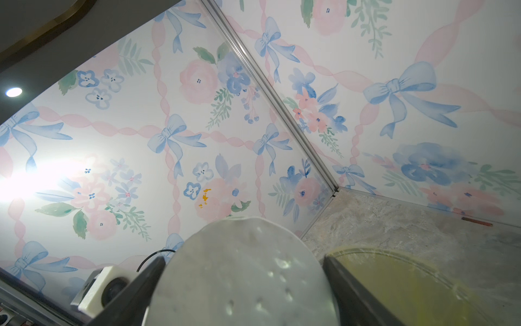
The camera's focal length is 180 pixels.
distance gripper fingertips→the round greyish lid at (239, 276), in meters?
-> 0.021 meters.
